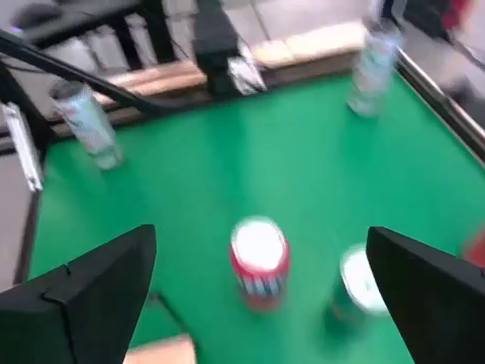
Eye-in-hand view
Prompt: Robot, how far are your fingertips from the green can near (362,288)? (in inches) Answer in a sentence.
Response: From the end effector fingertips to the green can near (362,288) it is 8.7 in.

